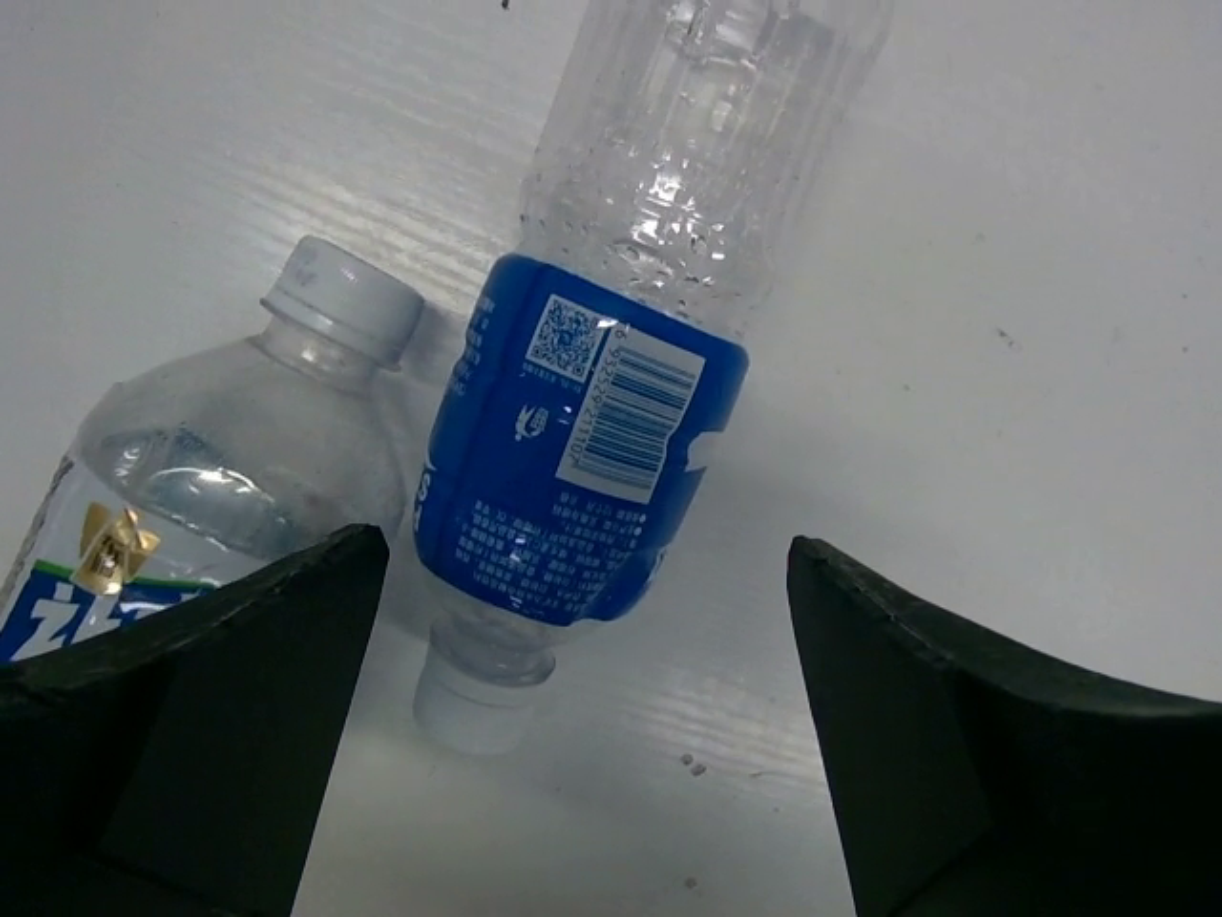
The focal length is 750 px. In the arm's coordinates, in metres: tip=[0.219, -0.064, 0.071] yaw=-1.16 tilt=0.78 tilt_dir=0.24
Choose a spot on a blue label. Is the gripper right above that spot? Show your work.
Blue label: pixel (587, 405)
Where the gripper would land: (578, 544)
Gap right in the picture ≈ 0.001 m
Gap up in the picture ≈ 0.029 m
Picture right, in the arm's axes = (cos(yaw), sin(yaw)) = (cos(-1.16), sin(-1.16)) = (0.399, -0.917)
Picture up, in the arm's axes = (-sin(yaw), cos(yaw)) = (0.917, 0.399)
Move = gap right * picture right + gap up * picture up = 0.001 * (0.399, -0.917) + 0.029 * (0.917, 0.399) = (0.027, 0.011) m
Target = tip + move = (0.219, -0.064) + (0.027, 0.011) = (0.246, -0.053) m
Distance to move = sqrt(0.027^2 + 0.011^2) = 0.029 m
Lined up (within 0.02 m)? 0.029 >= 0.02, so no
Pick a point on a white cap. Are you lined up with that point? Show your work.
White cap: pixel (329, 291)
Where the gripper would land: (578, 544)
Gap right in the picture ≈ -0.050 m
Gap up in the picture ≈ 0.051 m
Picture right, in the arm's axes = (cos(yaw), sin(yaw)) = (cos(-1.16), sin(-1.16)) = (0.399, -0.917)
Picture up, in the arm's axes = (-sin(yaw), cos(yaw)) = (0.917, 0.399)
Move = gap right * picture right + gap up * picture up = -0.050 * (0.399, -0.917) + 0.051 * (0.917, 0.399) = (0.027, 0.066) m
Target = tip + move = (0.219, -0.064) + (0.027, 0.066) = (0.246, 0.002) m
Distance to move = sqrt(0.027^2 + 0.066^2) = 0.071 m
Lined up (within 0.02 m)? 0.071 >= 0.02, so no
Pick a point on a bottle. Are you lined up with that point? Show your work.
Bottle: pixel (600, 371)
Where the gripper would land: (578, 544)
Gap right in the picture ≈ 0.003 m
Gap up in the picture ≈ 0.036 m
Picture right, in the arm's axes = (cos(yaw), sin(yaw)) = (cos(-1.16), sin(-1.16)) = (0.399, -0.917)
Picture up, in the arm's axes = (-sin(yaw), cos(yaw)) = (0.917, 0.399)
Move = gap right * picture right + gap up * picture up = 0.003 * (0.399, -0.917) + 0.036 * (0.917, 0.399) = (0.034, 0.012) m
Target = tip + move = (0.219, -0.064) + (0.034, 0.012) = (0.253, -0.052) m
Distance to move = sqrt(0.034^2 + 0.012^2) = 0.036 m
Lined up (within 0.02 m)? 0.036 >= 0.02, so no
